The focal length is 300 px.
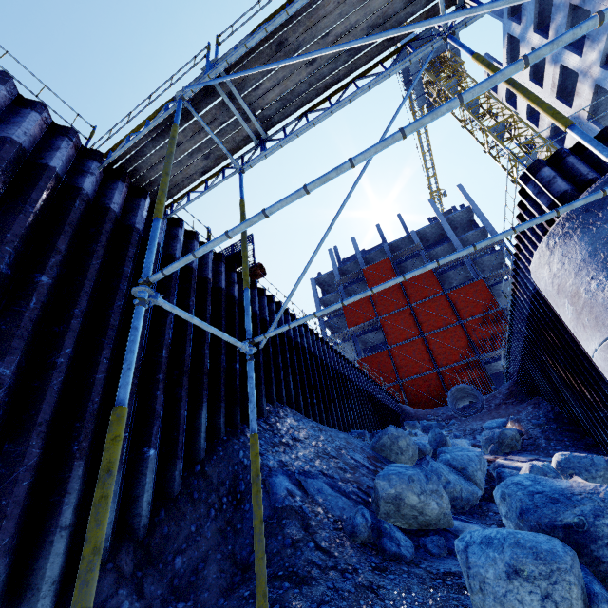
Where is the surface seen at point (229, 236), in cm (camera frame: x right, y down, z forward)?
(-58, -53, 235)

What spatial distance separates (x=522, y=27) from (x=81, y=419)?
40390 millimetres

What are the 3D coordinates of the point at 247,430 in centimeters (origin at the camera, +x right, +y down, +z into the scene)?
(-118, 264, 632)

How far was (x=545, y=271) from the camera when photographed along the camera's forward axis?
4.44 m

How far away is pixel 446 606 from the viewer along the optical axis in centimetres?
288

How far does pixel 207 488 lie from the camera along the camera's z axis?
4703 millimetres

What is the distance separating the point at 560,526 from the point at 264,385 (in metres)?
6.21

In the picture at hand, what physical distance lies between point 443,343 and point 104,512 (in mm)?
33966

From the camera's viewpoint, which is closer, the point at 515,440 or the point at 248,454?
the point at 248,454

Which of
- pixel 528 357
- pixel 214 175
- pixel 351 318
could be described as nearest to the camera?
pixel 214 175

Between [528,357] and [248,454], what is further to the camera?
[528,357]

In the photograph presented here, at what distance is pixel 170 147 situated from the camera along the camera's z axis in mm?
3924

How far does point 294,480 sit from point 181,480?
1800mm

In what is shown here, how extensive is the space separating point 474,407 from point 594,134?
23.4 meters

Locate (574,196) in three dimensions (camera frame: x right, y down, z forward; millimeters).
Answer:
(5973, -2383, 6719)

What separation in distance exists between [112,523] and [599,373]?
1154 centimetres

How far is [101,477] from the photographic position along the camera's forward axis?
70.7 inches

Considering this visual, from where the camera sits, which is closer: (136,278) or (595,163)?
(136,278)

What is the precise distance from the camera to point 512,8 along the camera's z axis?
27.5 meters

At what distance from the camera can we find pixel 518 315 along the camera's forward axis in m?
13.2

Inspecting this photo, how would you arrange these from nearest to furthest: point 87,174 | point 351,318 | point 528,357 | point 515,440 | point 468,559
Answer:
point 468,559, point 87,174, point 515,440, point 528,357, point 351,318

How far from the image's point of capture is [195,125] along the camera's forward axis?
581cm

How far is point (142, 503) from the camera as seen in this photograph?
13.4ft
